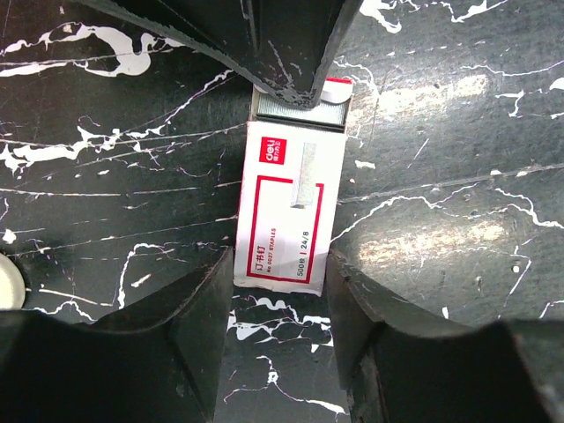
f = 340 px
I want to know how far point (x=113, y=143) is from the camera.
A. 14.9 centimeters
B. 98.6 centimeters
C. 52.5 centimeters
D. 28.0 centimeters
A
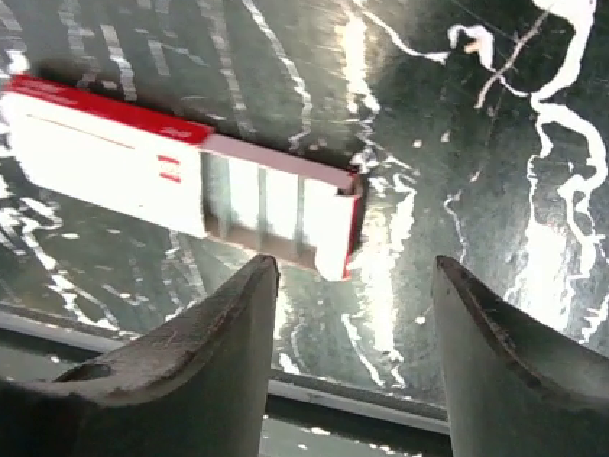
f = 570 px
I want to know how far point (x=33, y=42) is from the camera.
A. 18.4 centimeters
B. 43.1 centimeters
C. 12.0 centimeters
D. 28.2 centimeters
A
